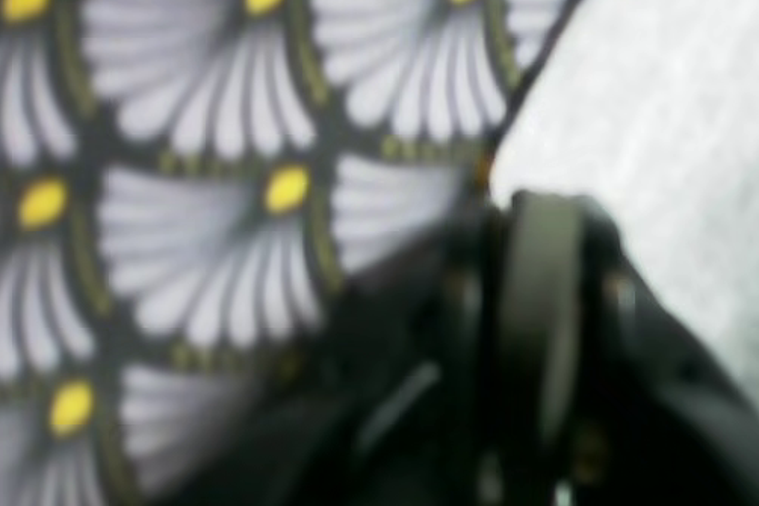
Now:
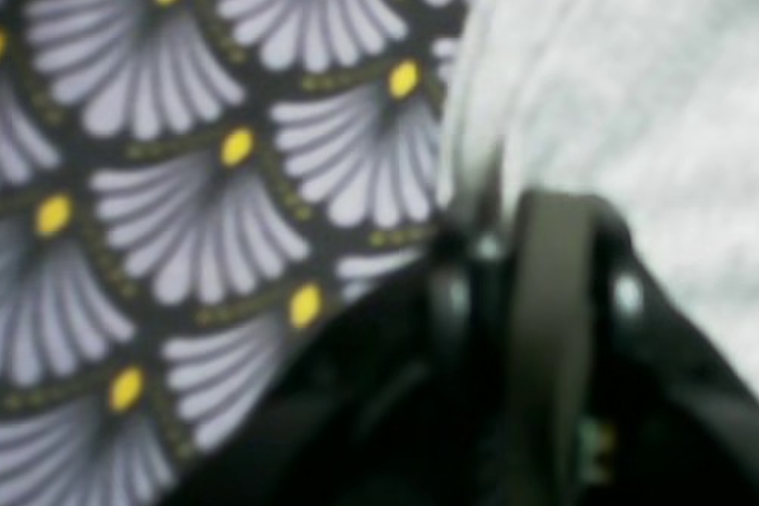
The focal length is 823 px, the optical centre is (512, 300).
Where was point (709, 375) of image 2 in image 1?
on the gripper
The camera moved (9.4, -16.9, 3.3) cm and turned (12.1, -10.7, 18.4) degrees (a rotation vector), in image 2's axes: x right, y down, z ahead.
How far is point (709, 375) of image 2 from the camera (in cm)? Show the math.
Same point in image 1: it moves with the camera, so can't triangulate
Depth ≈ 8.7 cm
